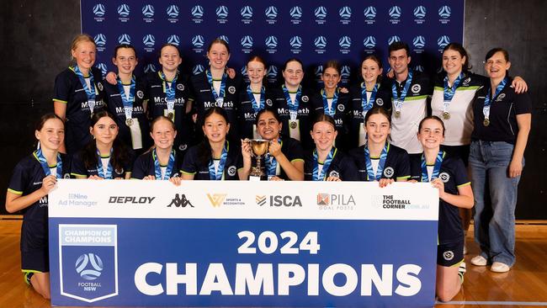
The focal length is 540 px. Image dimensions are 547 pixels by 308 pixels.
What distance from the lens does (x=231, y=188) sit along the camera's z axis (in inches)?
137

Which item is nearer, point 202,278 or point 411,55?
point 202,278

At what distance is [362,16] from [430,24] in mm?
750

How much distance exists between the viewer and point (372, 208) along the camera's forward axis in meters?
3.50

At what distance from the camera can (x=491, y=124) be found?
4629 millimetres

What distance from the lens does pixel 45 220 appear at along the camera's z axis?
3.98m

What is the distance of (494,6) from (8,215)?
6.11m

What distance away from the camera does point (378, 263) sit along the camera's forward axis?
140 inches

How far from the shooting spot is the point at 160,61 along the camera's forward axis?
538cm

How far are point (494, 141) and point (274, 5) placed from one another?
276 cm

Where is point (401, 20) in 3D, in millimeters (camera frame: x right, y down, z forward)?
(1403, -1458, 5930)

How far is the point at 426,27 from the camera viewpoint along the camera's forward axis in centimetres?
594

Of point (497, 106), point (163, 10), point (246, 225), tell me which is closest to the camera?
point (246, 225)

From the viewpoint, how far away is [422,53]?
5965mm

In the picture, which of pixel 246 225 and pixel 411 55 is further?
pixel 411 55

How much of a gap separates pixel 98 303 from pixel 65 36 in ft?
11.8

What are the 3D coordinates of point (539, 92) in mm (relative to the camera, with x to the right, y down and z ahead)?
(2988, -694, 6086)

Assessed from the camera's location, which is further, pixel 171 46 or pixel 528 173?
pixel 528 173

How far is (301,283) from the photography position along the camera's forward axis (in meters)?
3.57

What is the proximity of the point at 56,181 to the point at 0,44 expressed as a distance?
11.2ft

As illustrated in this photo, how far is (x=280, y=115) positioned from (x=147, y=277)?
7.52ft

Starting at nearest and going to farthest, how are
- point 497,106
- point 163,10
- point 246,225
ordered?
point 246,225, point 497,106, point 163,10

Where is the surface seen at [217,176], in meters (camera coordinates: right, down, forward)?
(-0.44, 0.18, 4.31)
